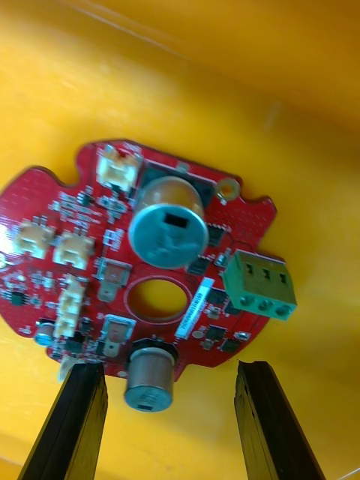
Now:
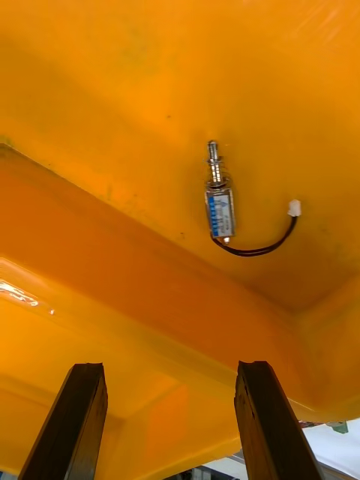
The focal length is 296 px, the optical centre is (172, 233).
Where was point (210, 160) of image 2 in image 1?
out of view
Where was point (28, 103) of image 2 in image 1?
out of view
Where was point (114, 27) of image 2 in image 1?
out of view
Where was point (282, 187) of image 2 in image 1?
out of view
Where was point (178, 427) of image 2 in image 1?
out of view
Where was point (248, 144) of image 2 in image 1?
out of view
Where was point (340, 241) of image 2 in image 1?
out of view
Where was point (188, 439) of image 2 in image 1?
out of view
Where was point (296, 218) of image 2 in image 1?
out of view
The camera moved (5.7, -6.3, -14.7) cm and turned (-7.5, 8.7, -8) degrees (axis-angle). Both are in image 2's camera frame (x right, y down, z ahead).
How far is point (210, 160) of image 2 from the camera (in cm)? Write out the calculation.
Same point in image 1: out of view, so can't triangulate
Depth ≈ 15.3 cm
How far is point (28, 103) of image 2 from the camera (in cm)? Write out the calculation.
Same point in image 1: out of view, so can't triangulate
Depth ≈ 14.8 cm
